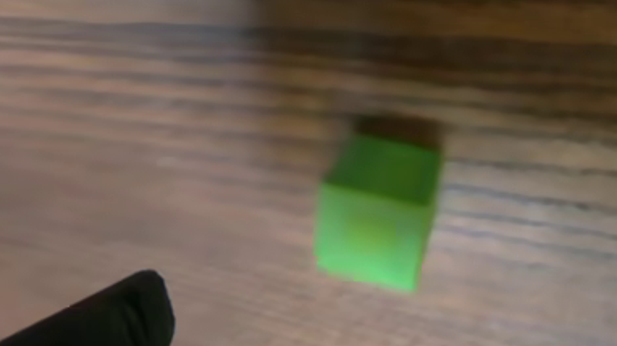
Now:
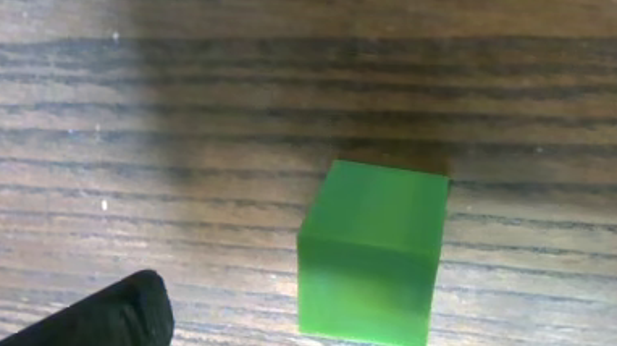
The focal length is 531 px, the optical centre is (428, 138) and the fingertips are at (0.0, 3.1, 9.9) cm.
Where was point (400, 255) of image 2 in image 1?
[397, 210]
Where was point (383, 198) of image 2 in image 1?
[388, 166]
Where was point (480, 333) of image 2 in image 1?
[468, 293]
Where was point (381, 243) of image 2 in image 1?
[384, 203]
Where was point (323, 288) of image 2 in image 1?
[337, 237]
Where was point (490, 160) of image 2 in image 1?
[479, 141]
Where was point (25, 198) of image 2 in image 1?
[103, 150]
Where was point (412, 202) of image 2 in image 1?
[410, 172]
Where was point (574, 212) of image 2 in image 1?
[549, 190]
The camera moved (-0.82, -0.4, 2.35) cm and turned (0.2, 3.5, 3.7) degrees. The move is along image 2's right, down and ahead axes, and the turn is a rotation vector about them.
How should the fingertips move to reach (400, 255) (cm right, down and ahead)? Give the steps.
Same point in image 1: (397, 210)
Lens distortion: small
With the camera's turn undone = (397, 210) rotated by (-0.2, -3.5, -3.7) degrees = (369, 215)
Disparity in y = 215 - 255 = -40 px
Pixels from centre = 215 - 138 = 77 px
Depth = (focal length × move down - pixels from centre × move ahead) / disparity = (531 × (-0.4) - 77 × 2.35) / (-40) = (-212.4 - 180.95) / (-40) = -393.35 / (-40) = 9.8 cm
Right of the camera = (x - centre x) × depth / focal length = (400 - 428) × 9.8 / 531 = -0.5 cm
Down from the camera = (y - centre y) × depth / focal length = (255 - 138) × 9.8 / 531 = 2.2 cm
From the fingertips = (right, down, depth) - fingertips = (-0.5, 2.2, 9.8) - (0.0, 3.1, 9.9) = (-0.5, -0.9, -0.1) cm
Between the fingers? yes
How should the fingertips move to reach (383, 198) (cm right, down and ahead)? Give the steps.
Same point in image 1: (388, 166)
Lens distortion: small
With the camera's turn undone = (388, 166) rotated by (-0.2, -3.5, -3.7) degrees = (357, 172)
Disparity in x = 357 - 383 = -26 px
Pixels from centre = 357 - 428 = -71 px
Depth = (focal length × move right - pixels from centre × move ahead) / disparity = (531 × (-0.82) - (-71) × 2.35) / (-26) = (-435.42 - (-166.85)) / (-26) = -268.57 / (-26) = 10.3 cm
Right of the camera = (x - centre x) × depth / focal length = (383 - 428) × 10.3 / 531 = -0.9 cm
Down from the camera = (y - centre y) × depth / focal length = (198 - 138) × 10.3 / 531 = 1.2 cm
From the fingertips = (right, down, depth) - fingertips = (-0.9, 1.2, 10.3) - (0.0, 3.1, 9.9) = (-0.9, -1.9, 0.4) cm
Between the fingers? maybe
